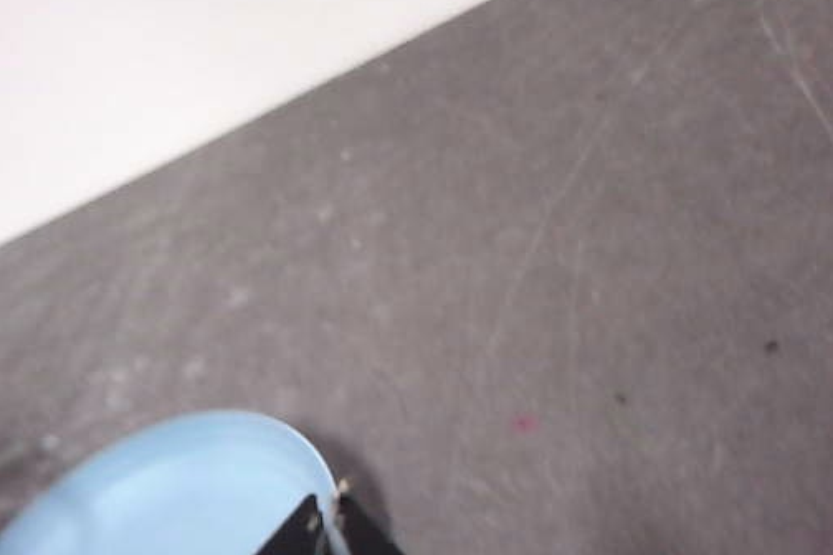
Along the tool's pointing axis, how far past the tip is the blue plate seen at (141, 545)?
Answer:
0.175 meters
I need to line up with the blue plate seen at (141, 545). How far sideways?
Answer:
left by 0.085 meters
